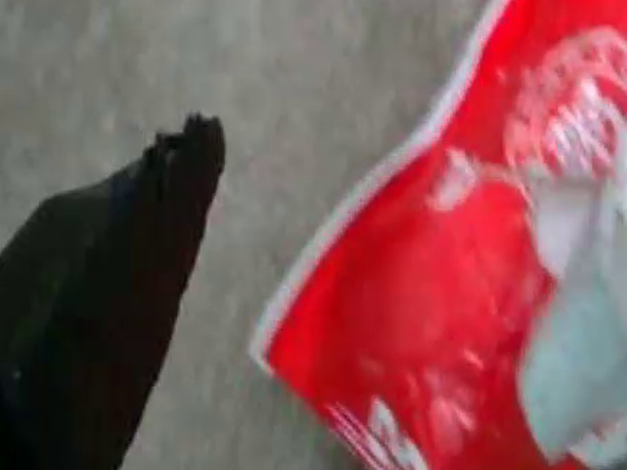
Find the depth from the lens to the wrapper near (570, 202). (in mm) approx. 165 mm
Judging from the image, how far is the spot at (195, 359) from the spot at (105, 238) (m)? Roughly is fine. approx. 0.12 m
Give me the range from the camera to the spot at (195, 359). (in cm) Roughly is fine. approx. 22 cm
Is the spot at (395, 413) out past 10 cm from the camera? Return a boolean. true
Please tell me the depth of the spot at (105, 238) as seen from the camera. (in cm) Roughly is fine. approx. 10 cm
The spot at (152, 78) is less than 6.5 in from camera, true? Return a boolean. false
